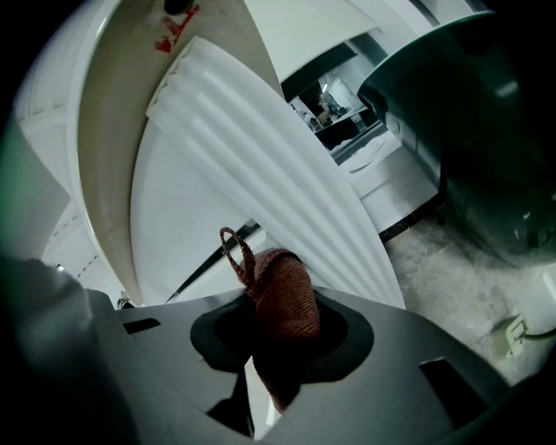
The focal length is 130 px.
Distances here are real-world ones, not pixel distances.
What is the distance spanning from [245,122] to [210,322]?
0.10 m

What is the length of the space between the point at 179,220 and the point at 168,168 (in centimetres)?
3.8

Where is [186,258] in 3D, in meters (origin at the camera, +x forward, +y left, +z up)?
(0.103, 0.088, -0.034)

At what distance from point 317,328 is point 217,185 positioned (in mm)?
101

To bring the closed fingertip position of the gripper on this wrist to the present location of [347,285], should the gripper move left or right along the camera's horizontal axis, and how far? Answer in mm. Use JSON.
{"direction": "right", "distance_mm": 66}

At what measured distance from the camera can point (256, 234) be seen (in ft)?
0.27

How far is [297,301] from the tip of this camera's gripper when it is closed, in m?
0.04

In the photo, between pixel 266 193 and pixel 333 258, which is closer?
pixel 266 193

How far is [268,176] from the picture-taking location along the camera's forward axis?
63 mm

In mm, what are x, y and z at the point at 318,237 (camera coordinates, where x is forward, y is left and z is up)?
(81, -23, -10)

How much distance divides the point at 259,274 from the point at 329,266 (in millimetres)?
52

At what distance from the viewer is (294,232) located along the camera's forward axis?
7.9cm

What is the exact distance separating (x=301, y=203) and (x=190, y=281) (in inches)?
5.83

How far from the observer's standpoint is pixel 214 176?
0.209 ft

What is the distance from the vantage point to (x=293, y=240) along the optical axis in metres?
0.08

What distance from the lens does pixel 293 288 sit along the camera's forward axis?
79mm

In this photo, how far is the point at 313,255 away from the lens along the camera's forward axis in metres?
0.09

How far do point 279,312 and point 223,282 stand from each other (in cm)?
7.0

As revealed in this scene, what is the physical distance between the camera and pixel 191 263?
0.11 metres

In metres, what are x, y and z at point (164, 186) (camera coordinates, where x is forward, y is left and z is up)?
(0.069, 0.078, 0.024)

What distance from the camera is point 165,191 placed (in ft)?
0.23

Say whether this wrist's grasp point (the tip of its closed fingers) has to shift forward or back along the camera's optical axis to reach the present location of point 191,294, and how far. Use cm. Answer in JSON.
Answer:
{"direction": "forward", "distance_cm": 3.4}

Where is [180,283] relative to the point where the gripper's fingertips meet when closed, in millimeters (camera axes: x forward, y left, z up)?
(27, 122, -25)

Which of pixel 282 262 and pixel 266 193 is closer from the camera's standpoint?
pixel 266 193

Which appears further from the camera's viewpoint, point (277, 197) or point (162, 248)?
point (162, 248)
